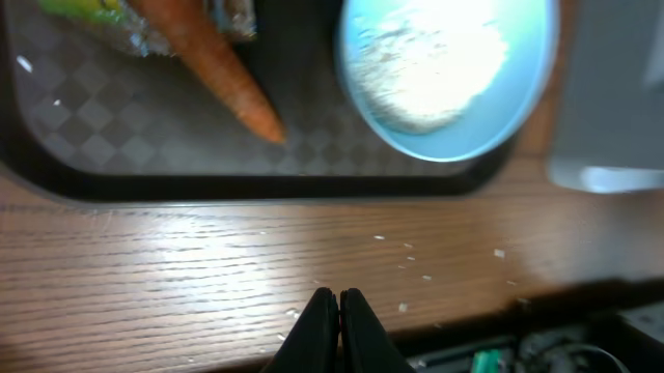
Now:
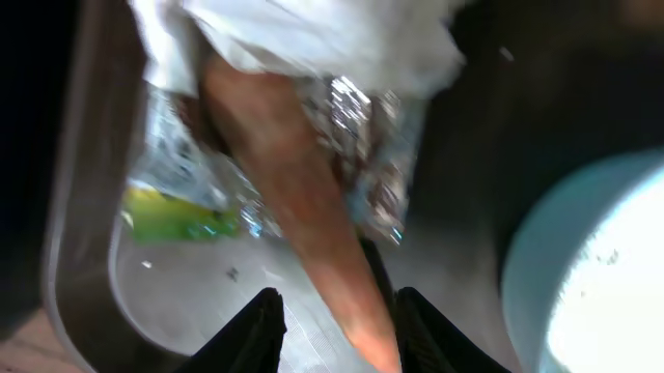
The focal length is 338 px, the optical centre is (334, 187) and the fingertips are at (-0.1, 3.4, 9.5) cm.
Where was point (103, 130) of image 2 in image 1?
out of view
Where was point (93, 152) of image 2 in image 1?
out of view
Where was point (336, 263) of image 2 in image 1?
[210, 48]
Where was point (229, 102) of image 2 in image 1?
out of view
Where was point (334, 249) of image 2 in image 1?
[206, 37]
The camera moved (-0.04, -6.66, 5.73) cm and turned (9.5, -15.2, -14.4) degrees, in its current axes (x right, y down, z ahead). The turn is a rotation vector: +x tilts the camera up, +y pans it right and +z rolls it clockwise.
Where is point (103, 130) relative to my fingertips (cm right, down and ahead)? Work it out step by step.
In image 1: out of view, so can't triangulate
Depth ≈ 11.8 cm
Right of the camera = (x - centre x) × depth / focal length = (103 - 334) × 11.8 / 338 = -8.1 cm
Down from the camera = (y - centre y) × depth / focal length = (130 - 187) × 11.8 / 338 = -2.0 cm
Offset = (right, down, depth) - fingertips = (-8.1, -2.0, 11.8) - (-0.1, 3.4, 9.5) = (-8.0, -5.4, 2.3) cm
Between the fingers? no
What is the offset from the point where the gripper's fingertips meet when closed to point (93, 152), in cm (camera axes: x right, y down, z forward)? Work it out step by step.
In image 1: out of view, so can't triangulate
Depth ≈ 11.8 cm
Right of the camera = (x - centre x) × depth / focal length = (93 - 334) × 11.8 / 338 = -8.4 cm
Down from the camera = (y - centre y) × depth / focal length = (152 - 187) × 11.8 / 338 = -1.2 cm
Offset = (right, down, depth) - fingertips = (-8.4, -1.2, 11.8) - (-0.1, 3.4, 9.5) = (-8.3, -4.6, 2.3) cm
Between the fingers? no
